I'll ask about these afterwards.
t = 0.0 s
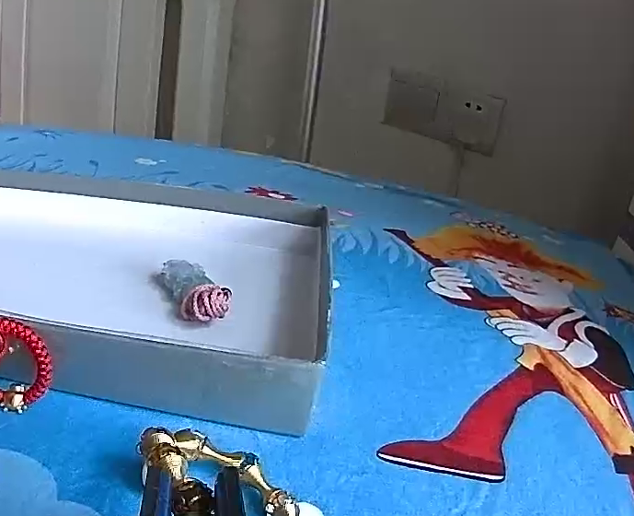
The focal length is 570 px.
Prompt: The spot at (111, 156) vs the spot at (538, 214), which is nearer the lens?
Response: The spot at (111, 156).

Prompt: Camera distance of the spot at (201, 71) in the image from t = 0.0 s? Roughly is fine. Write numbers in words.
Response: Eighty-seven centimetres.

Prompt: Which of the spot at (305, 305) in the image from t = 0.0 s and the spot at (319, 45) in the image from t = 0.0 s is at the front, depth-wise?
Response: The spot at (305, 305) in the image from t = 0.0 s.

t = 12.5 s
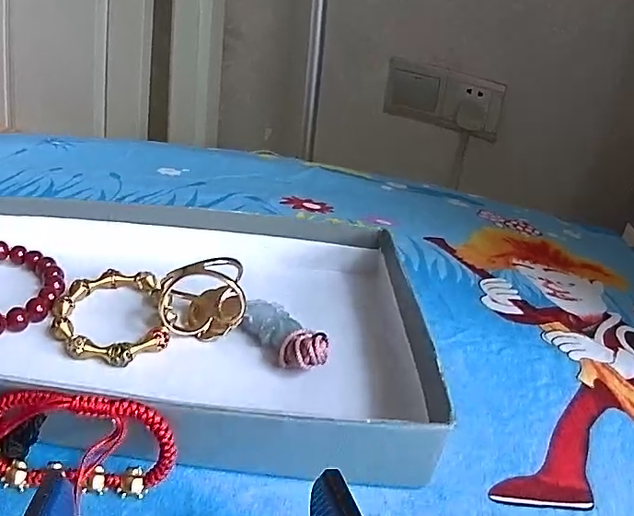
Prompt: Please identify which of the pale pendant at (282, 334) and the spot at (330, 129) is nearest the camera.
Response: The pale pendant at (282, 334).

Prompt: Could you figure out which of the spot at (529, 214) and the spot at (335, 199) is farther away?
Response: The spot at (529, 214).

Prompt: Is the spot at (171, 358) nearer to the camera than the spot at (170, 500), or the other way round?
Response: The spot at (170, 500).

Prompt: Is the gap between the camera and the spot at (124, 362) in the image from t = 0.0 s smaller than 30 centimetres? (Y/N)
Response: Y.

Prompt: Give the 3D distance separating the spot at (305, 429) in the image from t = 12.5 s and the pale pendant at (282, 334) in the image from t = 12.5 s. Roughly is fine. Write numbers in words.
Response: Eight centimetres.

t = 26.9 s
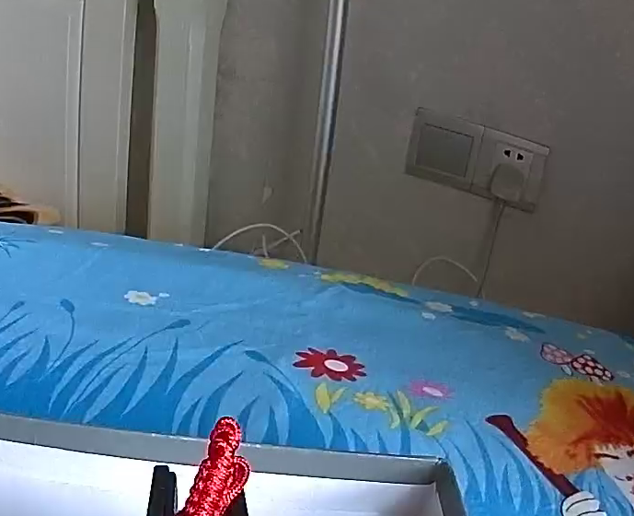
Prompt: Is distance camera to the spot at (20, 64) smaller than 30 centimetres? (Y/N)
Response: N.

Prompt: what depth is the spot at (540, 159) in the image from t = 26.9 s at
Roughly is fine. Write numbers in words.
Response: Sixty-eight centimetres.

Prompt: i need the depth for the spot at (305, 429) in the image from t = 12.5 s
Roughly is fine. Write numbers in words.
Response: Eighteen centimetres.

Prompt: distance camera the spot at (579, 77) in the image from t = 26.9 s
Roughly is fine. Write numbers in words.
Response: Sixty-three centimetres.

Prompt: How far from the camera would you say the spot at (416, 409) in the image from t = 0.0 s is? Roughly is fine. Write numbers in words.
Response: Twenty-three centimetres.

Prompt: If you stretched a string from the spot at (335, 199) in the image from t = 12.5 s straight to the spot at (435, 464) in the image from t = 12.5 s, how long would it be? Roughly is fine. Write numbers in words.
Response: Thirty-one centimetres.

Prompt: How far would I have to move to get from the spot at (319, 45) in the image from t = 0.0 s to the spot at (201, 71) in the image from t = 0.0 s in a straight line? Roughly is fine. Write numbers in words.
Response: Twenty-one centimetres.

